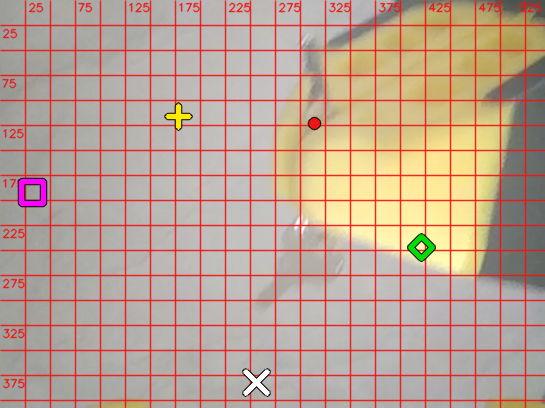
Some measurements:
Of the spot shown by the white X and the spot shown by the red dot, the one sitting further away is the spot shown by the white X.
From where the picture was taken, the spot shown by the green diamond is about twelve centimetres away.
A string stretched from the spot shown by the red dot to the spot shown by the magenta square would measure twenty-eight centimetres.
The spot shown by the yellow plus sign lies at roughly forty-six centimetres from the camera.
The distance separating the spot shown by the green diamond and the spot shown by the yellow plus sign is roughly thirty-five centimetres.
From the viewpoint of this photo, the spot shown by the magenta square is thirty-seven centimetres away.
